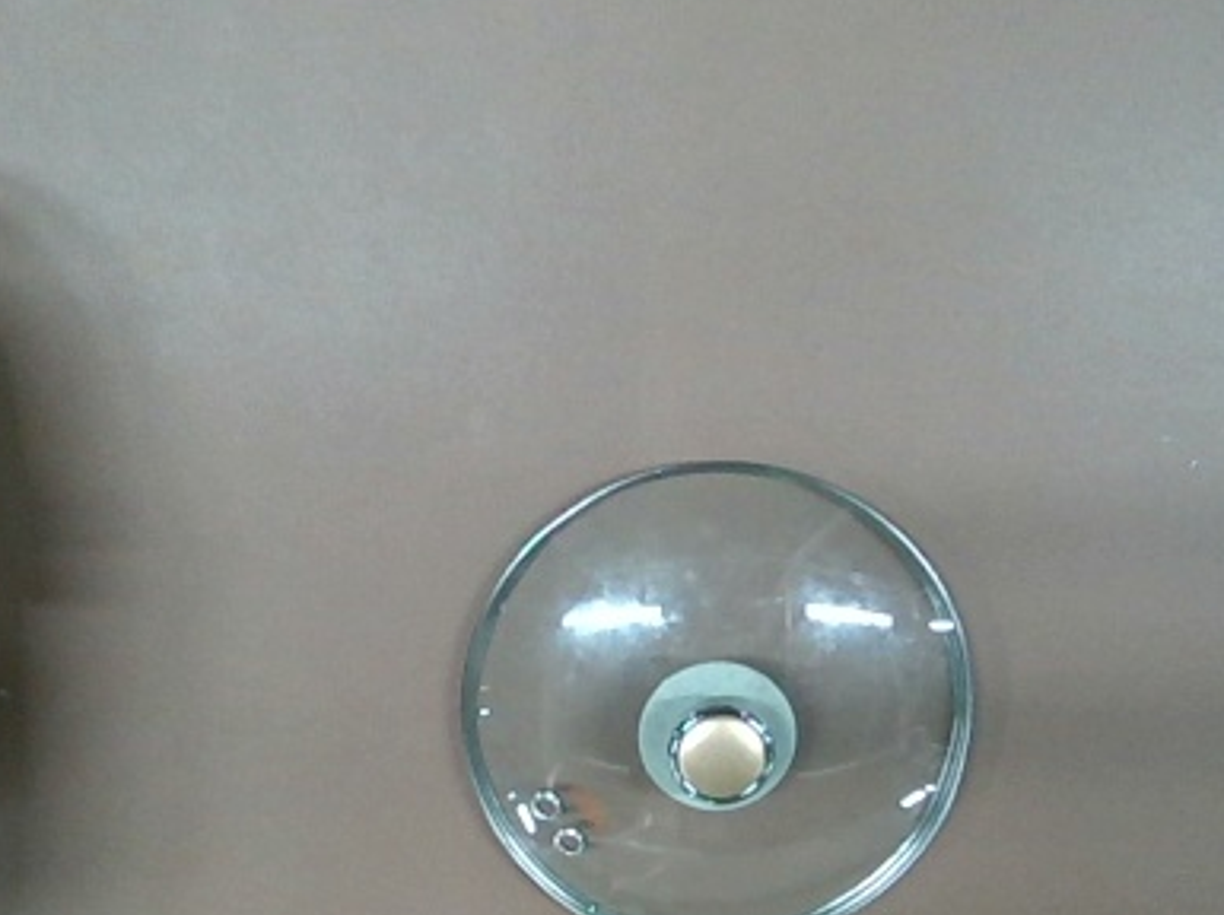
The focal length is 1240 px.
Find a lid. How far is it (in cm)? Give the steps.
Location: (602, 678)
Edge pixels: (462, 705), (971, 705)
Size in pixels = 971 − 462 = 509 px
Physical size ≈ 24.1 cm
Distance = focal length × physical size ÷ size in pixels = 1240 × 24.1 ÷ 509 = 58.7 cm
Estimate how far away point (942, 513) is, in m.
0.567
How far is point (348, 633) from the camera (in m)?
0.590
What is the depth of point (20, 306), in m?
0.562
